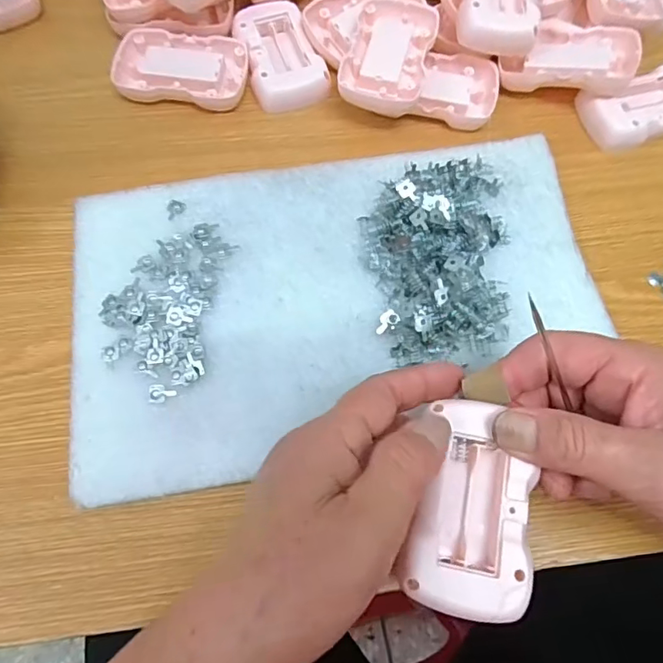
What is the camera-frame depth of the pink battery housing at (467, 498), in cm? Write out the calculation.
Edges: (494, 404), (457, 618)
Real size across the view ≈ 9.2 cm
Size in pixels = sqrt((494 - 457)^2 + (618 - 404)^2) = 217 px
Focal length ≈ 520 px
Depth = focal length * real size / size in pixels = 520 * 9.2 / 217 = 22.0 cm
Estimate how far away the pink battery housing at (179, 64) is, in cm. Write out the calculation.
Edges: (112, 61), (247, 77)
Real size across the view ≈ 9.5 cm
Size in pixels = sqrt((247 - 112)^2 + (77 - 61)^2) = 136 px
Depth = focal length * real size / size in pixels = 520 * 9.5 / 136 = 36.3 cm
